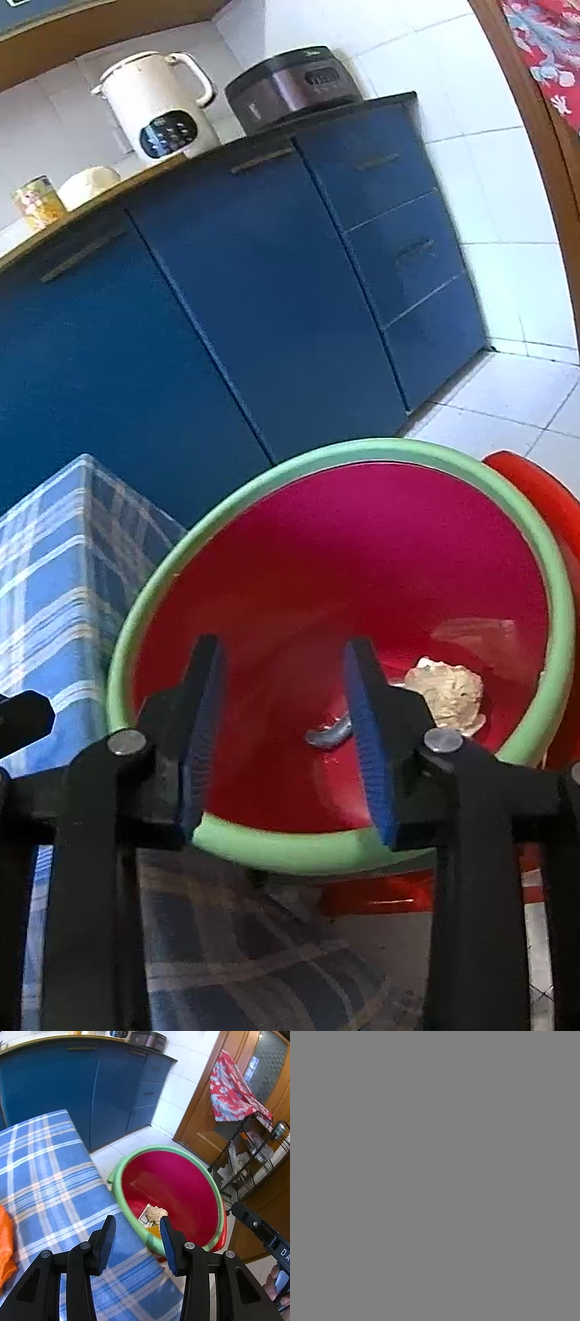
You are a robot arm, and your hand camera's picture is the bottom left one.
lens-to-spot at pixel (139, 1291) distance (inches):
4.4
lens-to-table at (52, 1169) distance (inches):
7.0
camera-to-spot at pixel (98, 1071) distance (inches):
20.5
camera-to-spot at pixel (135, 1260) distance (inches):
5.3
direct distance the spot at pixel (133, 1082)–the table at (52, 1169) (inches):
34.5
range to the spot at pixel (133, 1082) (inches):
30.9
